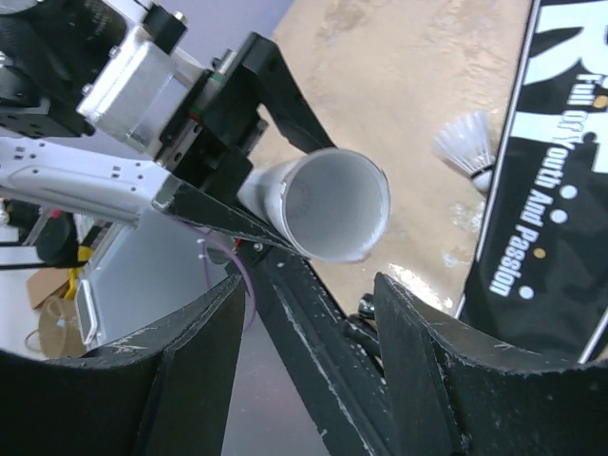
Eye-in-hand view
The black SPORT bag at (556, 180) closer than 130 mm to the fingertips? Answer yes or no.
no
